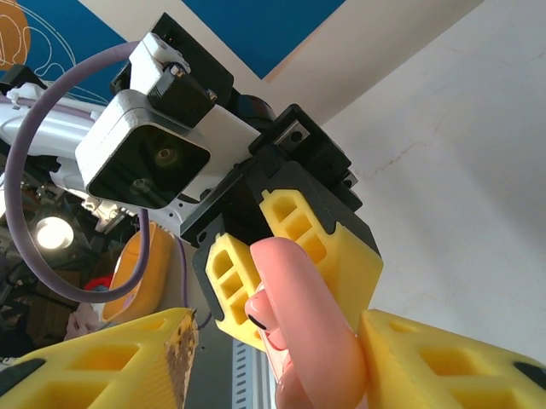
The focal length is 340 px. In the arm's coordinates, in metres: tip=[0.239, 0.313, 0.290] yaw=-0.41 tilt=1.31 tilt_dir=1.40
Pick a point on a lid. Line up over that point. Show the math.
Lid: pixel (320, 328)
Where the gripper would land: (276, 324)
Error right in the image ≈ 0.014 m
Error up in the image ≈ -0.006 m
Image right, in the arm's axes = (cos(yaw), sin(yaw)) = (cos(-0.41), sin(-0.41)) = (0.917, -0.399)
Image up, in the arm's axes = (-sin(yaw), cos(yaw)) = (0.399, 0.917)
Move = error right × image right + error up × image up = 0.014 × (0.917, -0.399) + (-0.006) × (0.399, 0.917) = (0.010, -0.011) m
Target = tip + move = (0.239, 0.313) + (0.010, -0.011) = (0.249, 0.302) m
Distance to move = √(0.010² + (-0.011)²) = 0.015 m
Already lined up (within 0.02 m)? 0.015 < 0.02, so yes
